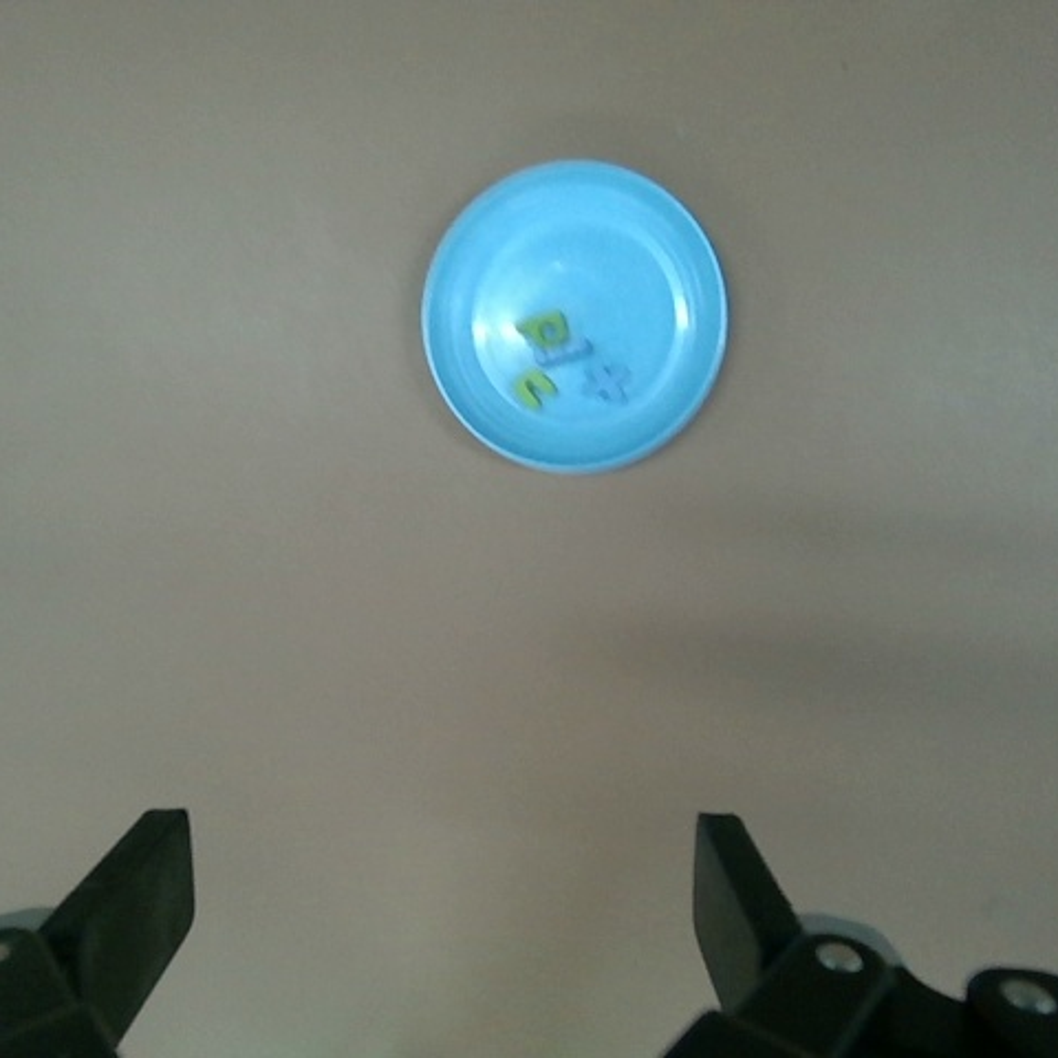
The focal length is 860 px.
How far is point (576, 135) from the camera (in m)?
0.566
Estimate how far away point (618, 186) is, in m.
0.552
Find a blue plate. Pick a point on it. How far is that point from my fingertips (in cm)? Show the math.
Where the fingertips would meet: pixel (442, 861), depth ~ 16.4 cm
Blue plate: pixel (574, 309), depth ~ 58.1 cm
Forward = object depth - fingertip depth = 58.1 - 16.4 = 41.7 cm
Right of the fingertips ~ 6.3 cm
Down from the fingertips ~ -21.8 cm
Total distance = sqrt(forward**2 + right**2 + down**2) = sqrt(41.7**2 + 6.3**2 + (-21.8)**2) = 47.5 cm
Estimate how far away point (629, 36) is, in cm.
55.4
